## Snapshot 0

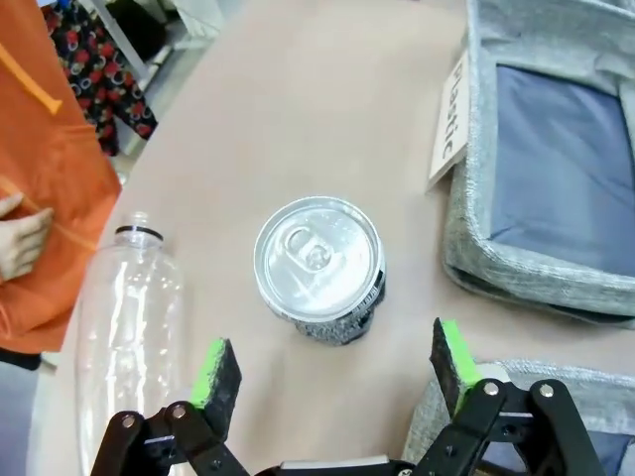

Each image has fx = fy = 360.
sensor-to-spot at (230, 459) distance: 75 mm
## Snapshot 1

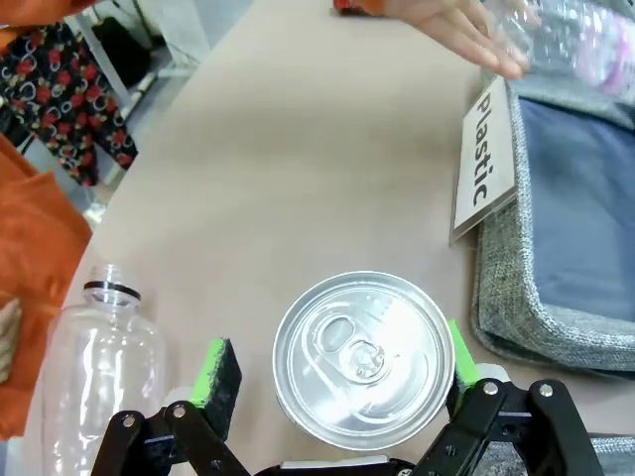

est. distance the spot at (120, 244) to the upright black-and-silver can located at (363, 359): 257 mm
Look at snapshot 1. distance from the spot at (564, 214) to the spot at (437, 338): 221 mm
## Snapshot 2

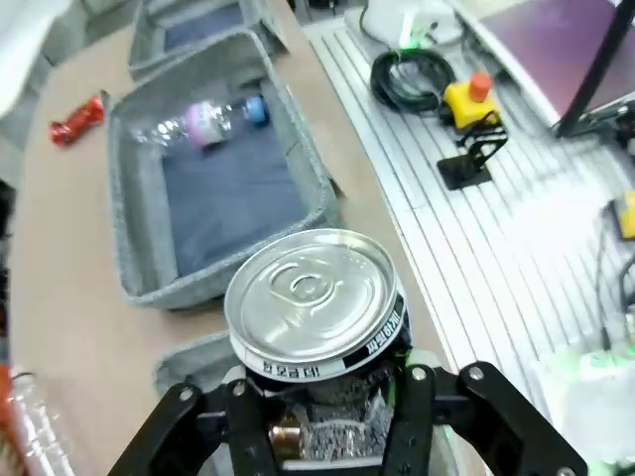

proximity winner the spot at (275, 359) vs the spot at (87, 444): The spot at (275, 359)
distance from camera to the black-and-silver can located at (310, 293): 114 mm
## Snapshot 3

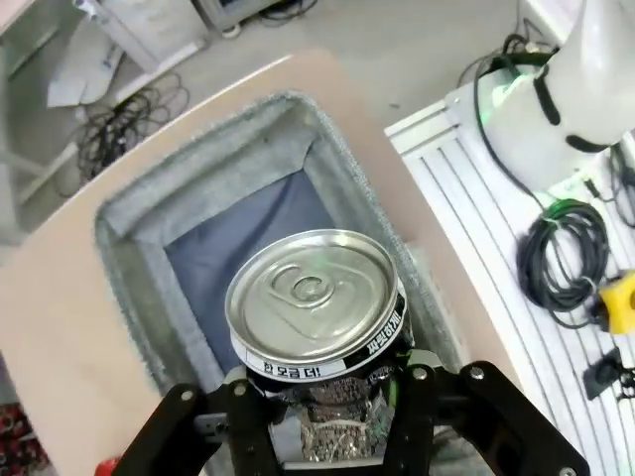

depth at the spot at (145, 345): 266 mm
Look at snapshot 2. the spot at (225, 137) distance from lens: 457 mm
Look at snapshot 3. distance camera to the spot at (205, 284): 333 mm
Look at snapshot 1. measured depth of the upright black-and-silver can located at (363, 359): 102 mm
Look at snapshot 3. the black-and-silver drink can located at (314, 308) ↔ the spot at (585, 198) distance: 481 mm
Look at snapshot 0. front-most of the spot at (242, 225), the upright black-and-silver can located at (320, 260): The upright black-and-silver can located at (320, 260)
